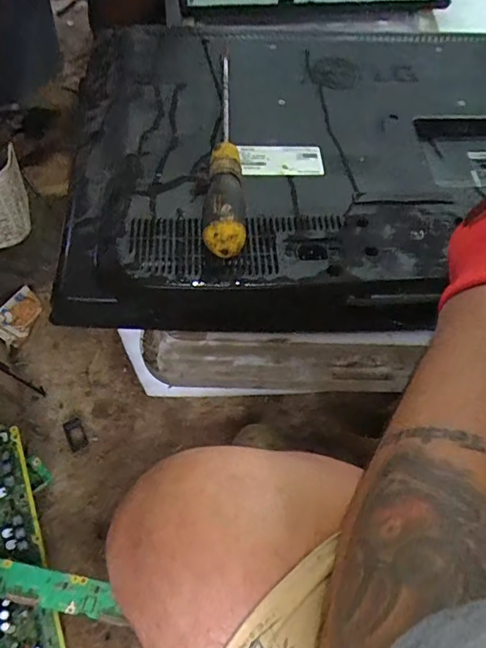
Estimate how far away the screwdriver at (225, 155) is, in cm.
45.1
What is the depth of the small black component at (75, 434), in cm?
73.1
